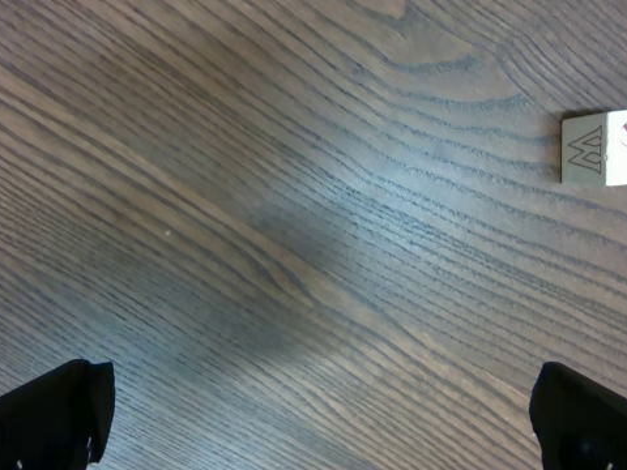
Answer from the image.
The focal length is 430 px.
fingertip move to the butterfly block at column 619, row 141 (inches; count right and down and forward as positive)	5.2, -1.2, 4.1
